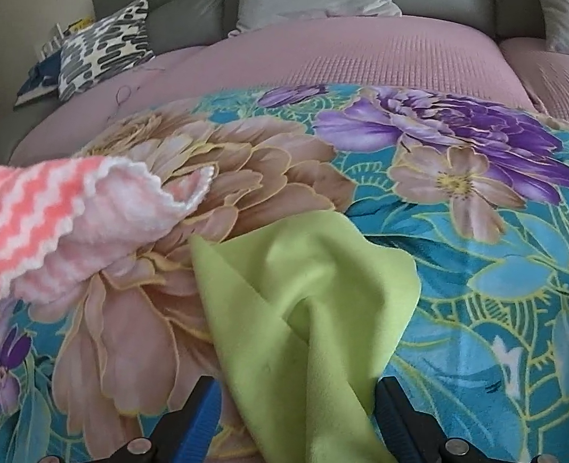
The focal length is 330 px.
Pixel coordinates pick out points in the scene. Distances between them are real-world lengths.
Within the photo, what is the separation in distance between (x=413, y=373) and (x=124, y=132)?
0.421 m

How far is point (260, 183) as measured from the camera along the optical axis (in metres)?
0.222

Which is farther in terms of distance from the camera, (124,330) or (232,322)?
(124,330)

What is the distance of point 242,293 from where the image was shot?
0.481 ft

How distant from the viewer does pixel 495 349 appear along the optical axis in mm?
108

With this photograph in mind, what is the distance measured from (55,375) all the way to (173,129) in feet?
0.868

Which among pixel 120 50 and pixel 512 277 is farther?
pixel 120 50

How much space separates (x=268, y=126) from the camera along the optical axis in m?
0.279

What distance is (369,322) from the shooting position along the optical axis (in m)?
0.124

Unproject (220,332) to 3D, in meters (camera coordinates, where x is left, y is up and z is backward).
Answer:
(0.029, -0.044, -0.139)

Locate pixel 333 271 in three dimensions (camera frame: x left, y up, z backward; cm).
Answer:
(-2.2, -1.8, -14.3)

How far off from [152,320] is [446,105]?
28.3 cm

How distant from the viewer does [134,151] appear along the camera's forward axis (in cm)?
32.1

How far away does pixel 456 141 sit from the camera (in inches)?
8.26

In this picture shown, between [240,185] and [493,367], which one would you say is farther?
[240,185]

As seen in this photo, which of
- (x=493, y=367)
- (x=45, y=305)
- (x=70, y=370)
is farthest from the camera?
(x=45, y=305)

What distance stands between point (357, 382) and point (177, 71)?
26.57 inches

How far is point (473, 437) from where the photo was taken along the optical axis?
8.8cm

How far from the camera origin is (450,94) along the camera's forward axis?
27.9 cm

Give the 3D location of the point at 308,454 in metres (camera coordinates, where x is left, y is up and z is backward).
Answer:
(-0.008, -0.075, -0.093)

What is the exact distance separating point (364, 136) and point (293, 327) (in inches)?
6.34

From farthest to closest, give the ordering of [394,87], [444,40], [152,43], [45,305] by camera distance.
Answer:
[152,43] → [444,40] → [394,87] → [45,305]

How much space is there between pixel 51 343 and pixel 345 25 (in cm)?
64.5
